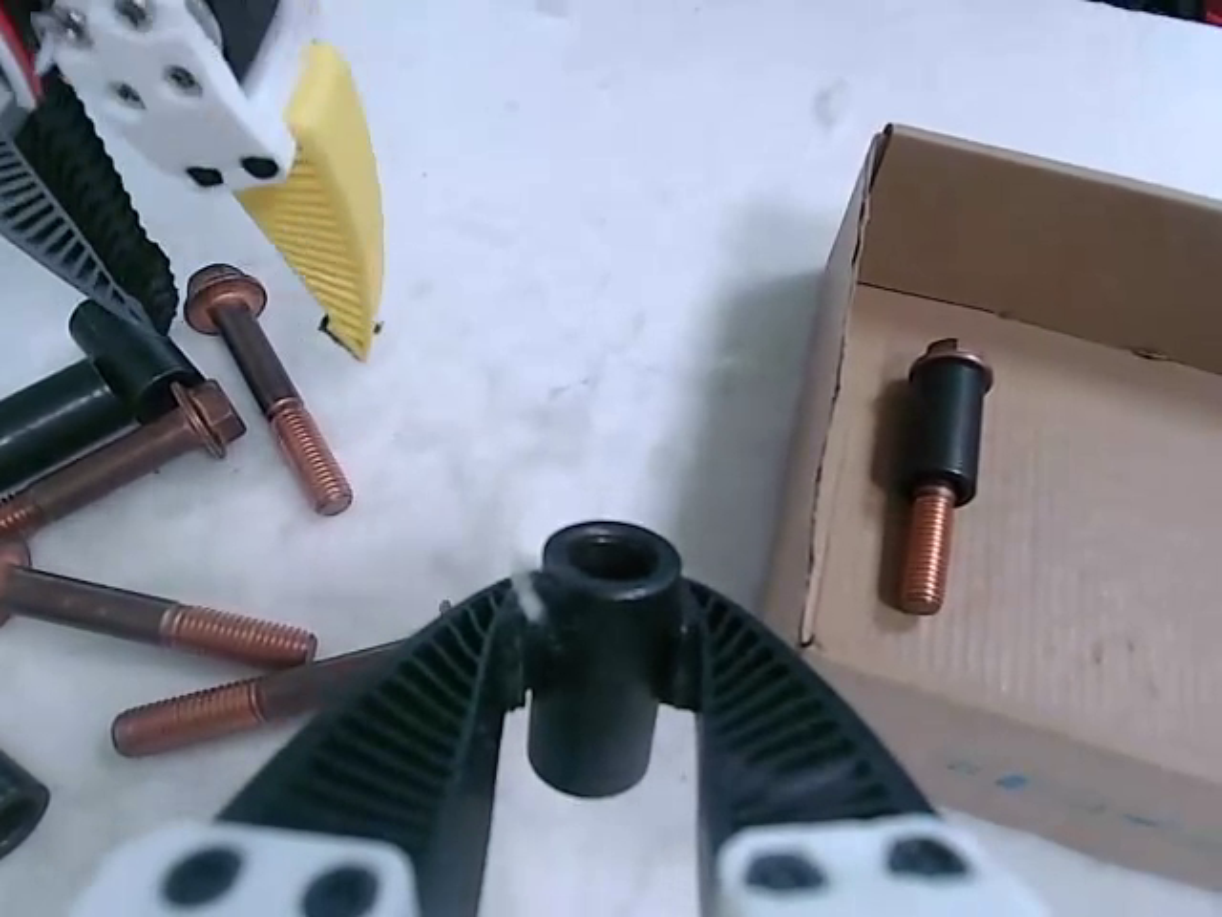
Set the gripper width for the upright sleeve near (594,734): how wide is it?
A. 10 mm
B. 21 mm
B

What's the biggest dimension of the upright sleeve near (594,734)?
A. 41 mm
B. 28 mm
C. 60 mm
A

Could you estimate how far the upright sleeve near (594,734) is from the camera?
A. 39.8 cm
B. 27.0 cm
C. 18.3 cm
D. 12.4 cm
D

